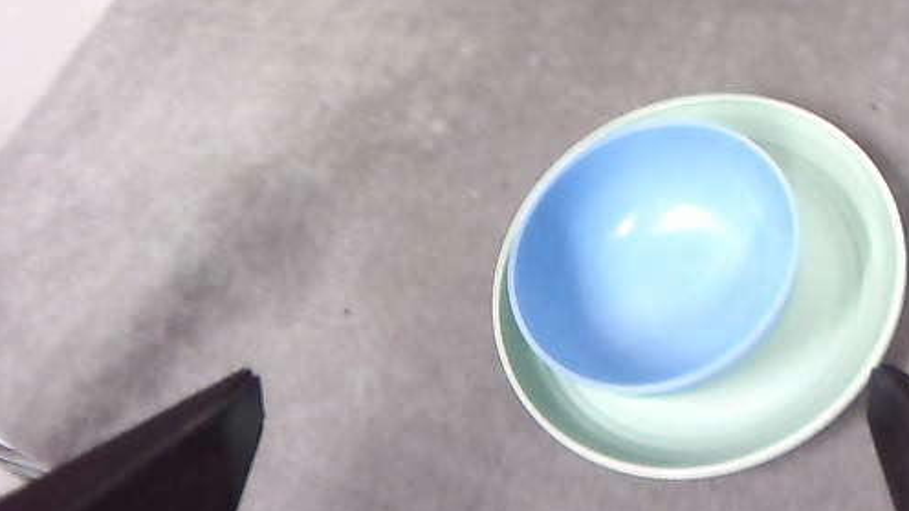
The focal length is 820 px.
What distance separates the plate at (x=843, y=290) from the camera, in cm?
~38.1 cm

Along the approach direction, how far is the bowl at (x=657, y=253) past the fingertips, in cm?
~28.7 cm

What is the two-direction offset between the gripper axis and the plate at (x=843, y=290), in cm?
right: 12.8 cm and down: 10.7 cm

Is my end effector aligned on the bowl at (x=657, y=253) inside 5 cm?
no

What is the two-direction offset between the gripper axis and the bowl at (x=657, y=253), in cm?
right: 4.8 cm and down: 11.3 cm

